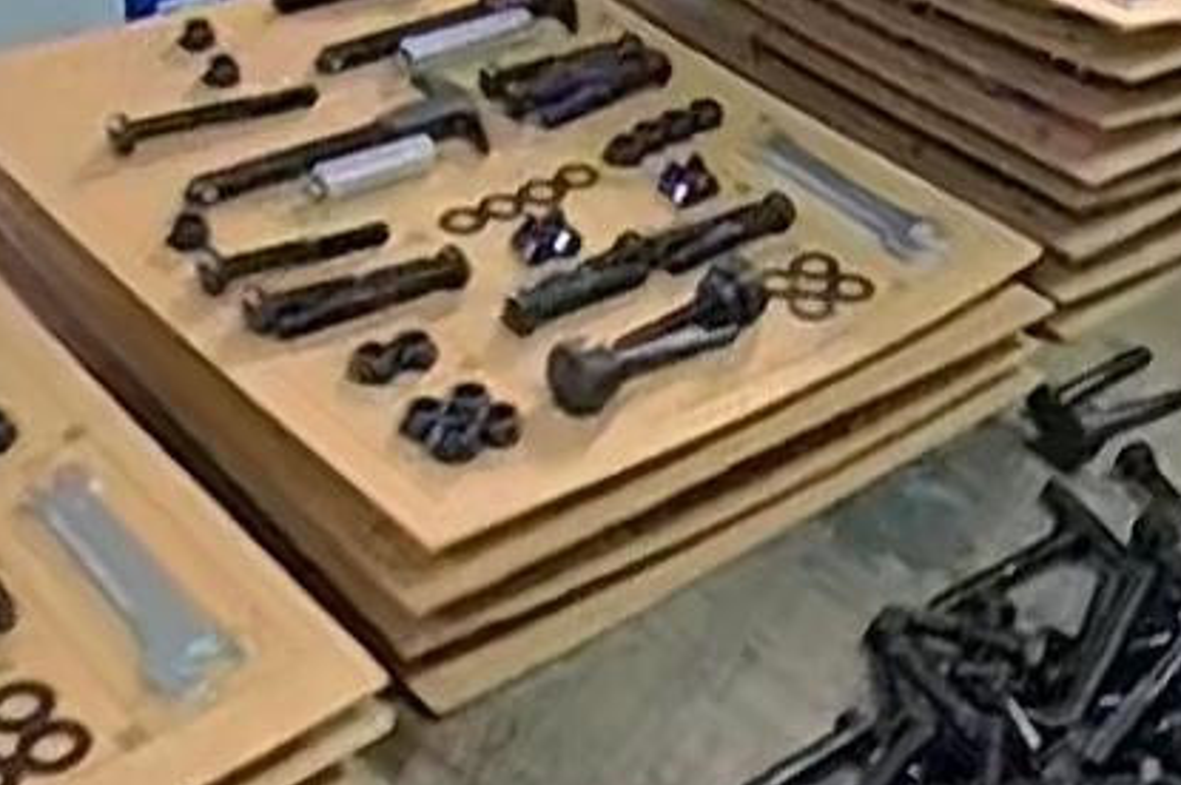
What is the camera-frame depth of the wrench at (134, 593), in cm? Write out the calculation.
Edges: (38, 483), (212, 685)
Real size across the view ≈ 8.0 cm
Size in pixels = √((212 − 38)² + (685 − 483)²) = 267 px
Focal length ≈ 1890 px
Distance from the camera = focal length × real size / size in pixels = 1890 × 8.0 / 267 = 56.6 cm
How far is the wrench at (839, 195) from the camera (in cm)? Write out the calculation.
Edges: (759, 144), (935, 250)
Real size across the view ≈ 8.8 cm
Size in pixels = √((935 − 759)² + (250 − 144)²) = 205 px
Distance from the camera = focal length × real size / size in pixels = 1890 × 8.8 / 205 = 81.1 cm
